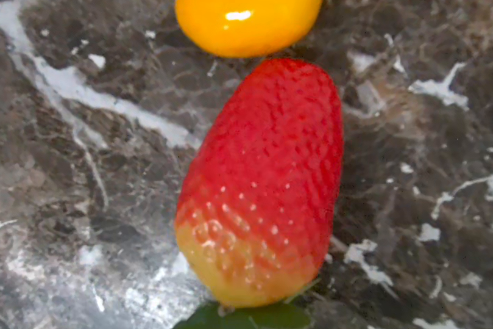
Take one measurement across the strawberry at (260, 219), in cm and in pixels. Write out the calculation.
Actual span ≈ 3.7 cm
Edges: (178, 204), (330, 233)
Apparent span = √((330 - 178)² + (233 - 204)²) = 155 px
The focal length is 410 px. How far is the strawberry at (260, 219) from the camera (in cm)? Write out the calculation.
Depth = focal length · actual span / apparent span = 410 · 3.7 / 155 = 9.8 cm
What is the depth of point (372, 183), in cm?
11.6
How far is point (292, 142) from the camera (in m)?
0.096
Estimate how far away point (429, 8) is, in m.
0.109
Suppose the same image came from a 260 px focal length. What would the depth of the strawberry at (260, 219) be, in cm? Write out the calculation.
Depth = focal length · actual span / apparent span = 260 · 3.7 / 155 = 6.2 cm
